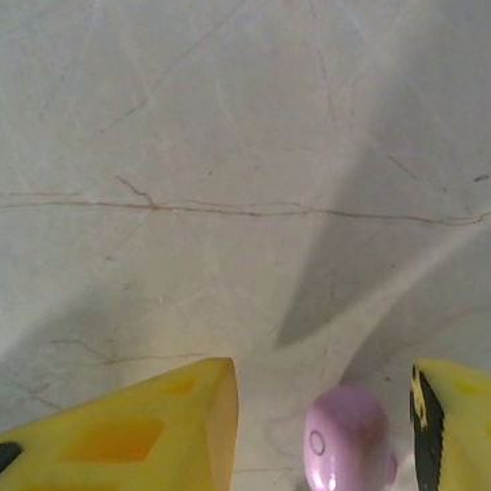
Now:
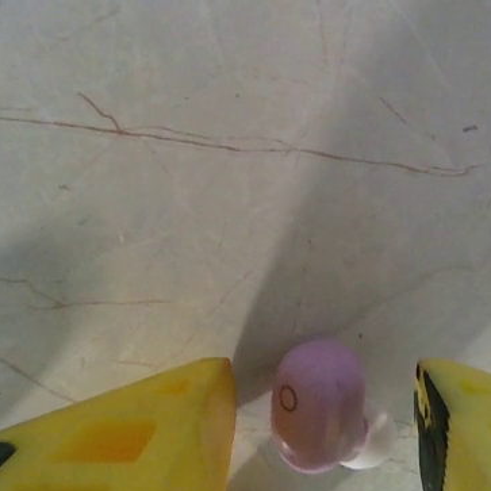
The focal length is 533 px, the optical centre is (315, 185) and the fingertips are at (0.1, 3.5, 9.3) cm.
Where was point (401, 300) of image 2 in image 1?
[425, 344]
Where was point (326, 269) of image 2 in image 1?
[350, 319]
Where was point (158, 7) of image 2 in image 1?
[180, 95]
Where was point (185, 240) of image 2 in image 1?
[218, 298]
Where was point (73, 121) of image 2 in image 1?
[113, 200]
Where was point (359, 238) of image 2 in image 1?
[379, 288]
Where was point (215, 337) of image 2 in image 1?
[250, 384]
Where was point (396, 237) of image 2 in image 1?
[417, 284]
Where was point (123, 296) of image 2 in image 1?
[165, 351]
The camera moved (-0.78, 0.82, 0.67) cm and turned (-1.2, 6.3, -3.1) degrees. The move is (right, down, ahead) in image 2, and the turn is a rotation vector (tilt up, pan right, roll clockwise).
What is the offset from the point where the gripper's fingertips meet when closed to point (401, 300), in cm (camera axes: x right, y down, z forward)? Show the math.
Same point in image 1: (425, 344)
Lens distortion: small
With the camera's turn undone = (425, 344) rotated by (1.2, -6.3, 3.1) degrees = (356, 334)
Disparity in x = 356 - 401 = -45 px
Pixels from centre = 356 - 315 = 41 px
Depth = (focal length * move right - pixels from centre * move ahead) / disparity = (533 * (-0.78) - 41 * 0.67) / (-45) = (-415.74 - 27.47) / (-45) = -443.21 / (-45) = 9.8 cm
Right of the camera = (x - centre x) * depth / focal length = (401 - 315) * 9.8 / 533 = 1.6 cm
Down from the camera = (y - centre y) * depth / focal length = (300 - 185) * 9.8 / 533 = 2.1 cm
Offset = (right, down, depth) - fingertips = (1.6, 2.1, 9.8) - (0.1, 3.5, 9.3) = (1.5, -1.4, 0.5) cm
Between the fingers? maybe
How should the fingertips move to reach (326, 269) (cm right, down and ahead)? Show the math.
Same point in image 1: (350, 319)
Lens distortion: small
With the camera's turn undone = (350, 319) rotated by (1.2, -6.3, 3.1) degrees = (284, 307)
Disparity in x = 284 - 326 = -42 px
Pixels from centre = 284 - 315 = -31 px
Depth = (focal length * move right - pixels from centre * move ahead) / disparity = (533 * (-0.78) - (-31) * 0.67) / (-42) = (-415.74 - (-20.77)) / (-42) = -394.97 / (-42) = 9.4 cm
Right of the camera = (x - centre x) * depth / focal length = (326 - 315) * 9.4 / 533 = 0.2 cm
Down from the camera = (y - centre y) * depth / focal length = (269 - 185) * 9.4 / 533 = 1.5 cm
Offset = (right, down, depth) - fingertips = (0.2, 1.5, 9.4) - (0.1, 3.5, 9.3) = (0.1, -2.0, 0.1) cm
Between the fingers? maybe
